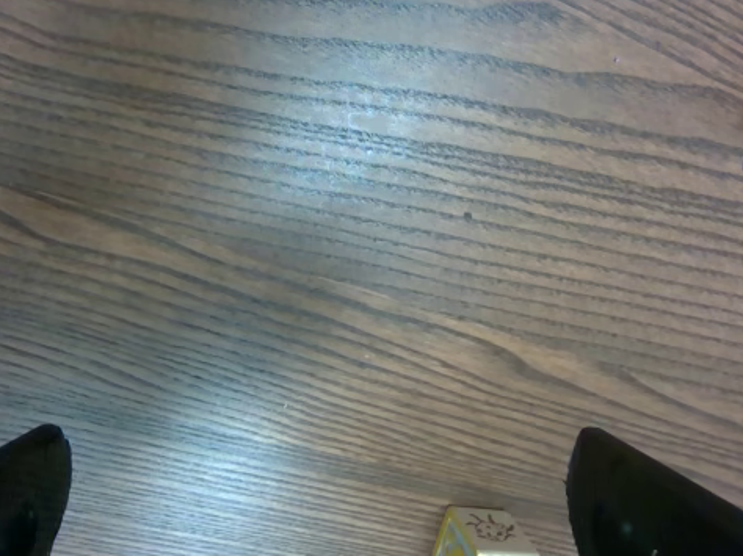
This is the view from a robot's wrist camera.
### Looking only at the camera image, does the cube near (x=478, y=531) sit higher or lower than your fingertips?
lower

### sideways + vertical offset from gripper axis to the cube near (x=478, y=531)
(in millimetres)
right 73 and down 125

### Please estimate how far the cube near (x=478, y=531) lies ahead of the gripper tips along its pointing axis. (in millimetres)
78

